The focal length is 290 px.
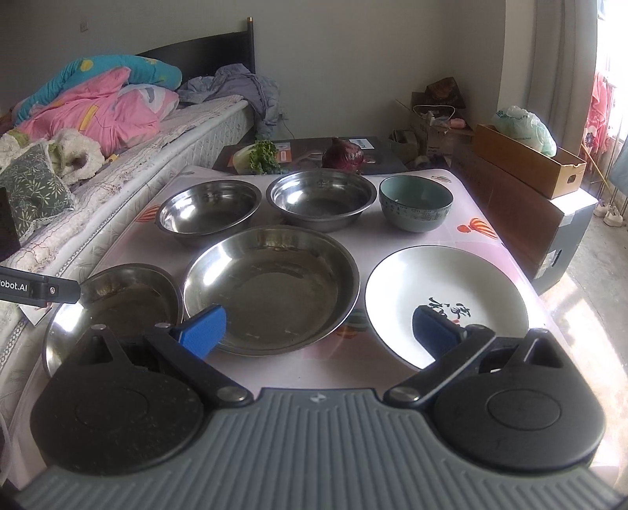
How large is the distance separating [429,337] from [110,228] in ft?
2.186

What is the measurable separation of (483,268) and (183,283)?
355 mm

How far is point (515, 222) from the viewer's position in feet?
2.807

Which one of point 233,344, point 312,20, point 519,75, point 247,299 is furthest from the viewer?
point 312,20

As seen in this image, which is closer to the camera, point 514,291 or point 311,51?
point 514,291

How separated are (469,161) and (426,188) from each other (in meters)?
0.730

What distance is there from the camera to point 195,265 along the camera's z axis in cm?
32.6

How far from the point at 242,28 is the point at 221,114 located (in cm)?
94.2

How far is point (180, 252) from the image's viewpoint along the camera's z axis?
40.3 cm

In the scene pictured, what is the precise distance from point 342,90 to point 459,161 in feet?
3.410

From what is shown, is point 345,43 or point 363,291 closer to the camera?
point 363,291

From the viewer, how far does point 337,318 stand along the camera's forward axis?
267 millimetres

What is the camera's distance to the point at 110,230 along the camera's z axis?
53.6 cm

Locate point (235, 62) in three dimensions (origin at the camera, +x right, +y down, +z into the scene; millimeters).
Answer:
(-541, -1160, 1618)

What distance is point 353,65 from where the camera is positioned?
1.658 meters

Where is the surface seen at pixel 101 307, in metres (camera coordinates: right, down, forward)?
(-0.280, 0.088, 0.296)

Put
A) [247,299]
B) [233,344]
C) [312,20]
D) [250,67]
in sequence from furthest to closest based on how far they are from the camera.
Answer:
[250,67]
[312,20]
[247,299]
[233,344]

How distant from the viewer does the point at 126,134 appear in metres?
0.734

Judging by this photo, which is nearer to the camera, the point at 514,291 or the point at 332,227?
the point at 514,291

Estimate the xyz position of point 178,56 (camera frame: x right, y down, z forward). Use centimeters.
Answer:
(-94.9, -123.9, 154.3)

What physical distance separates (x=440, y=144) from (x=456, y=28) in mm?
854

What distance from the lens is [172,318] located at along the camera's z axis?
275 millimetres

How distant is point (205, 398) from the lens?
0.055 meters
